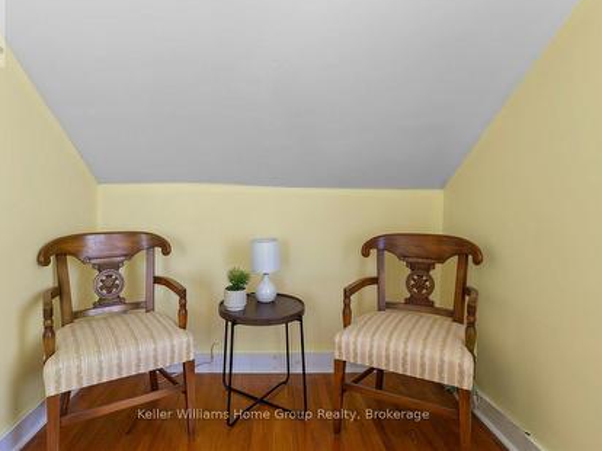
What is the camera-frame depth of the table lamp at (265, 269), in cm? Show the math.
Edge pixels: (265, 238), (267, 302)
Real size parallel to the image plane ~ 35.7 cm
Size in pixels = sqrt((267 - 265)**2 + (302 - 238)**2) = 64 px
Focal length ~ 400 px
Depth = focal length * real size / size in pixels = 400 * 35.7 / 64 = 223.1 cm
